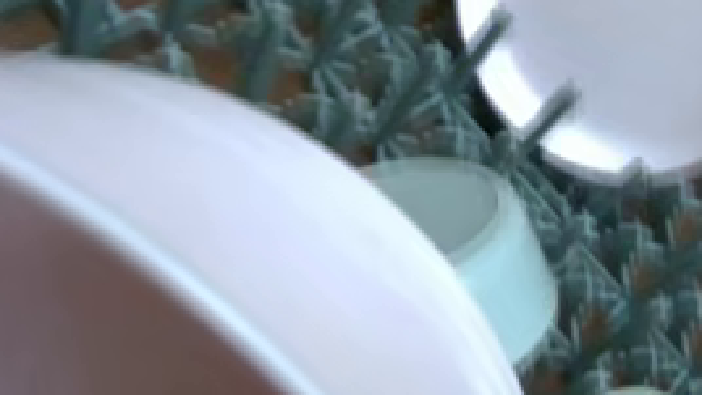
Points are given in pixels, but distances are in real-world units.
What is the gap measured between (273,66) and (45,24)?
104mm

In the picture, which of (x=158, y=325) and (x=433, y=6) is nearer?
(x=158, y=325)

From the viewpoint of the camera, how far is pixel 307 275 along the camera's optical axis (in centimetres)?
7.8

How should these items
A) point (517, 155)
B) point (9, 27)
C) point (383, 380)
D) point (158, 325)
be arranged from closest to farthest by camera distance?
point (383, 380), point (158, 325), point (9, 27), point (517, 155)

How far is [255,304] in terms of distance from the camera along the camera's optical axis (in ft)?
0.234

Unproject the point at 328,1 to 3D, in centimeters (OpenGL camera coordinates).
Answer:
(-0.9, 10.4, -46.7)

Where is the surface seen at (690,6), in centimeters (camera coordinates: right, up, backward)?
(17.5, 10.0, -41.8)

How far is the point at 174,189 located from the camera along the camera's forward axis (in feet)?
0.254

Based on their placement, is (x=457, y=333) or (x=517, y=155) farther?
(x=517, y=155)

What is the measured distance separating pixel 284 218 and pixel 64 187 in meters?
0.020

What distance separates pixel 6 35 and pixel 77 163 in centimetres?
38.6

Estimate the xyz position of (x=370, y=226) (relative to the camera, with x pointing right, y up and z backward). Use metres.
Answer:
(0.002, -0.003, -0.093)

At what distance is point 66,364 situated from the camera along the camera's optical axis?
123 mm

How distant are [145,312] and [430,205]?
23.2 cm

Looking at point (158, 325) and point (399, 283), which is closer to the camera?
point (399, 283)

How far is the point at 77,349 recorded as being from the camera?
0.400 feet

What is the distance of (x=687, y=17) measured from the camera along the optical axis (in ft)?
1.379

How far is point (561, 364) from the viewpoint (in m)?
0.429

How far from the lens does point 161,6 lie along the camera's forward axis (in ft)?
1.456

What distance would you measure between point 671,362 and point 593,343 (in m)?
0.052

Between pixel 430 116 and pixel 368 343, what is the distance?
0.408 metres

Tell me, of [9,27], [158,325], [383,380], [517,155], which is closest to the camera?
[383,380]

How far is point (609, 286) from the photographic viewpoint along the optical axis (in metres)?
0.460
